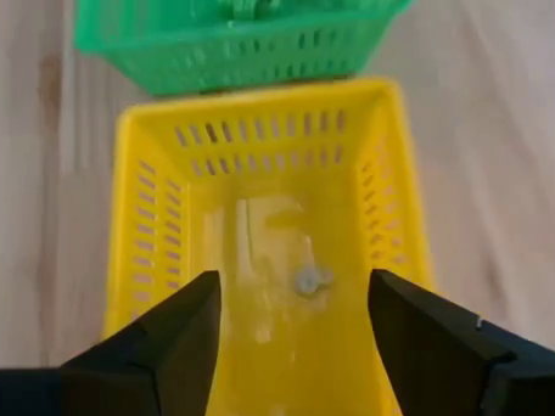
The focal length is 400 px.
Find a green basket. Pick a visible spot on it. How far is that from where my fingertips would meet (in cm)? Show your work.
Where the fingertips would meet: at (301, 285), depth ≈ 10.9 cm
Green basket: at (233, 50), depth ≈ 18.3 cm
Forward = object depth - fingertip depth = 18.3 - 10.9 = 7.4 cm
Right of the fingertips ≈ -2.5 cm
Down from the fingertips ≈ -9.7 cm
Total distance = sqrt(forward^2 + right^2 + down^2) = sqrt(7.4^2 + (-2.5)^2 + (-9.7)^2) = 12.5 cm
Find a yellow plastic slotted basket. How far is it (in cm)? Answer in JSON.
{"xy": [149, 231], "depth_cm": 16.8}
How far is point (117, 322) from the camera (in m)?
0.138
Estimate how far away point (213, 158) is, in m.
0.192
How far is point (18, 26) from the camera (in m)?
0.262
